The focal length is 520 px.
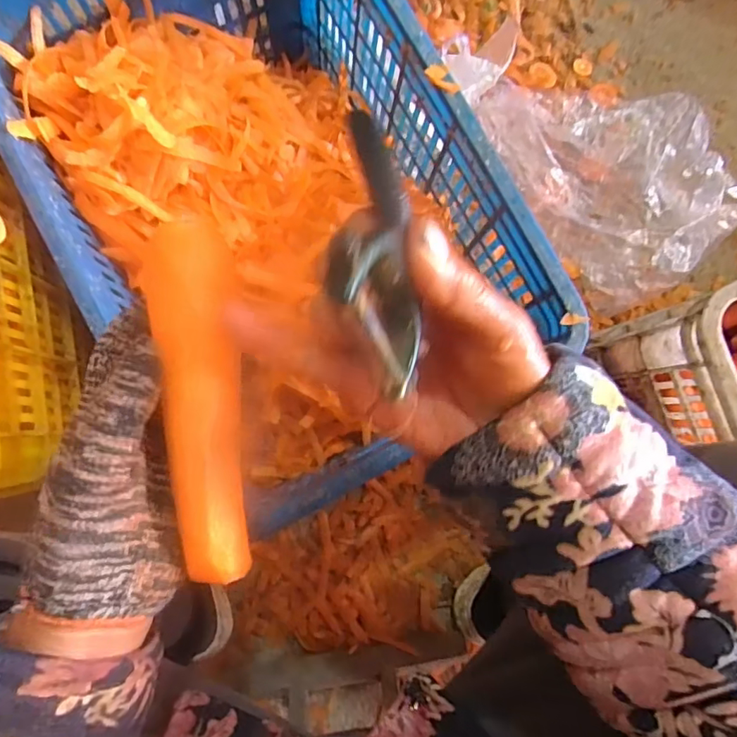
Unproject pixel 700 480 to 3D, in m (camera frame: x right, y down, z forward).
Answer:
(0.141, 0.048, 0.226)

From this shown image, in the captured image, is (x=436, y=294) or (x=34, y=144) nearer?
(x=436, y=294)

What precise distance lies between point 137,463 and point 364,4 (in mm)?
441

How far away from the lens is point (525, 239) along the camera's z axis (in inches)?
16.88

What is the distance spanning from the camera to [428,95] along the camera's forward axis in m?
0.442

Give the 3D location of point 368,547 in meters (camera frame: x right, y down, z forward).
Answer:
(0.000, 0.228, 0.661)

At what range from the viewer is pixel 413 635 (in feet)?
2.138

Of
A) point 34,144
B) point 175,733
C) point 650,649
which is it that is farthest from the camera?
point 34,144

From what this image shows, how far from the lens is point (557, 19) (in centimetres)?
70.9

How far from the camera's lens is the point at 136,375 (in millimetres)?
204

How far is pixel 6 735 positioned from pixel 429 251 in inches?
9.73

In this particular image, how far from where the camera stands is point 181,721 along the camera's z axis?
32.8 cm

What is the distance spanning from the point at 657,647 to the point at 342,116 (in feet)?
1.804

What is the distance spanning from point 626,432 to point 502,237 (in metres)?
0.277

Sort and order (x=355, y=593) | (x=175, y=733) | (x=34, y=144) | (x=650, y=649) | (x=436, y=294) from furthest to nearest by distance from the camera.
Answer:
(x=355, y=593), (x=34, y=144), (x=175, y=733), (x=650, y=649), (x=436, y=294)

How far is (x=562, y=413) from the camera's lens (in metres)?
0.203

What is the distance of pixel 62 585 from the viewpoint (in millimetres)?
194

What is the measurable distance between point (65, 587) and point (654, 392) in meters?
0.526

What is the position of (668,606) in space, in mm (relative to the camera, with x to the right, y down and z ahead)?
(119, 95, 211)

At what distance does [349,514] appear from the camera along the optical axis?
0.664m

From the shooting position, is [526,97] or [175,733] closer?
[175,733]

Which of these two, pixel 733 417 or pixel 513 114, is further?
pixel 513 114

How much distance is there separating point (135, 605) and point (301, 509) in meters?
0.181
